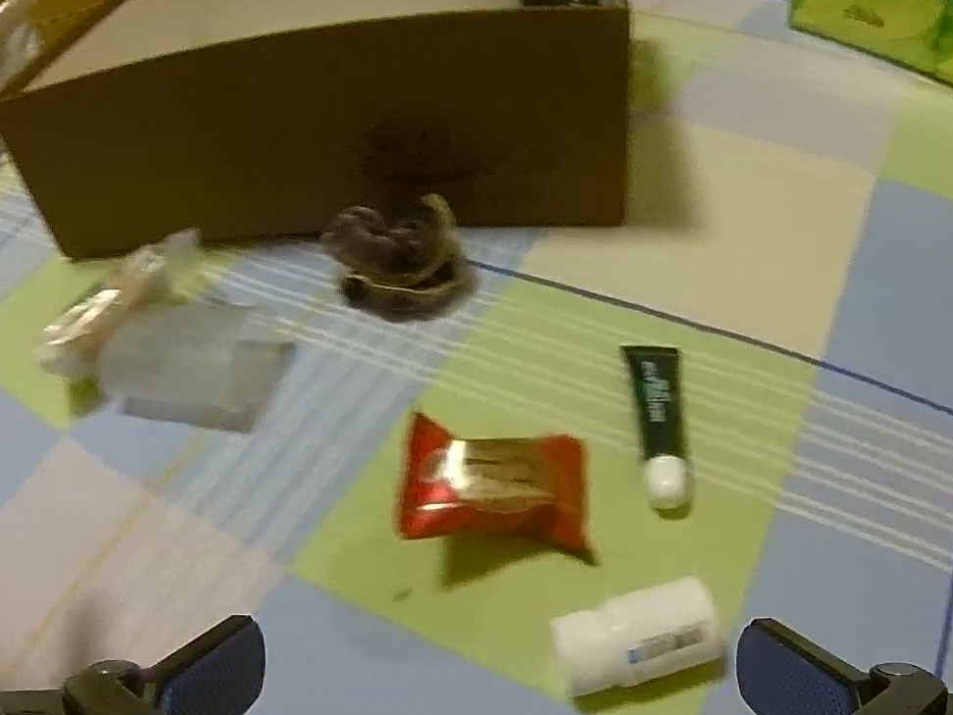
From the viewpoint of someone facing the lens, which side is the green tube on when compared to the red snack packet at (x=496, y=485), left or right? left
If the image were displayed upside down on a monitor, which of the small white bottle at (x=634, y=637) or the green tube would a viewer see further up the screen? the small white bottle
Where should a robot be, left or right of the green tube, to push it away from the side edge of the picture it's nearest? right
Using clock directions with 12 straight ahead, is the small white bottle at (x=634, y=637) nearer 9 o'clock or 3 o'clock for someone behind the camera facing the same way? 3 o'clock
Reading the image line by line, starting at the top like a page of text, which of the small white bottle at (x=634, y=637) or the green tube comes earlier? the green tube
